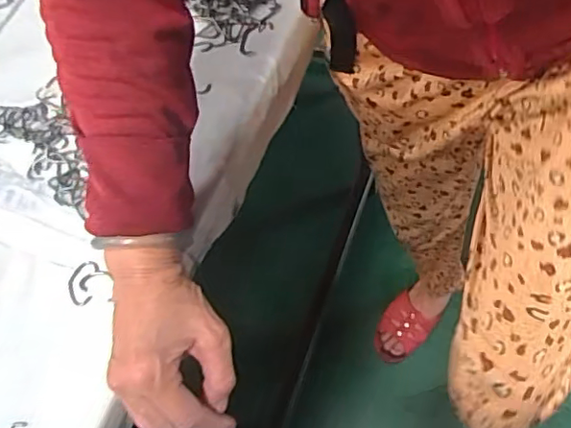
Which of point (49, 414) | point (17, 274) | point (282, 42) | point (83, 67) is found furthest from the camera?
point (282, 42)

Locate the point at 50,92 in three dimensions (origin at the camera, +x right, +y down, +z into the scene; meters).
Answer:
(-0.193, -0.103, 0.521)

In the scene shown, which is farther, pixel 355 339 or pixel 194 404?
pixel 355 339

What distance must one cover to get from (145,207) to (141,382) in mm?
105

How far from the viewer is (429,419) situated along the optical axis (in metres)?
1.09

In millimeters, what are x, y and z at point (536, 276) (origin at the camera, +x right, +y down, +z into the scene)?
(202, 51, 420)

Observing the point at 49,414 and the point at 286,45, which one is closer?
the point at 49,414

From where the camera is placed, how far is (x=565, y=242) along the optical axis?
1.334 ft

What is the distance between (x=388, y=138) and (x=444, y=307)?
2.138 feet

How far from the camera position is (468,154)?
59.2cm

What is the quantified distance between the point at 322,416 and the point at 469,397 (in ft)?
2.27

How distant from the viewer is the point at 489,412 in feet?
1.48

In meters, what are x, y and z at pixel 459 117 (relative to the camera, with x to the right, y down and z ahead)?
(0.167, -0.092, 0.510)

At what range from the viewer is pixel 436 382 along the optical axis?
1121 mm

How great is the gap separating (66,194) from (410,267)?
34.49 inches

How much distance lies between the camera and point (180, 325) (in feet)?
1.23

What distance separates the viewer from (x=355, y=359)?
3.773 feet

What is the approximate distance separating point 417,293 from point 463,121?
0.69 meters

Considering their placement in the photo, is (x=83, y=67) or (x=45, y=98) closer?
(x=83, y=67)

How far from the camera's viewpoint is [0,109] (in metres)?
0.53

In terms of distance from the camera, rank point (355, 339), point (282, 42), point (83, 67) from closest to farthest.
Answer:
point (83, 67) < point (282, 42) < point (355, 339)

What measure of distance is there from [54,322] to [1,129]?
181mm

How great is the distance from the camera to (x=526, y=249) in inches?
16.79
